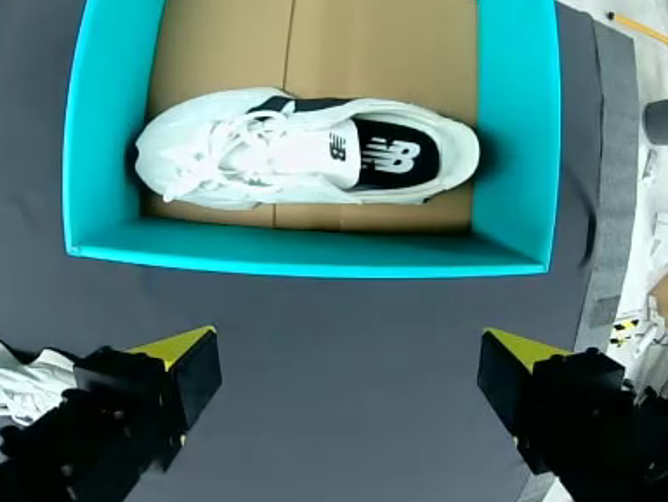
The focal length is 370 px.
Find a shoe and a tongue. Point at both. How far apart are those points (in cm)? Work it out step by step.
Shoe: pixel (238, 148), depth ~ 26.6 cm
Tongue: pixel (302, 151), depth ~ 26.5 cm
Gap in the image plane ~ 5.0 cm
Depth gap = 26.6 - 26.5 = 0.1 cm
Straight-line distance = sqrt(gap in the image plane**2 + depth gap**2) = sqrt(5.0**2 + 0.1**2) = 5.0 cm
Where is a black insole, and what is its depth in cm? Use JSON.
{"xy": [399, 157], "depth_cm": 31.8}
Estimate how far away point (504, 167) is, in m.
0.327
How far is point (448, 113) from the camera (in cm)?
37.4
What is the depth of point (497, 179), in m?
0.340
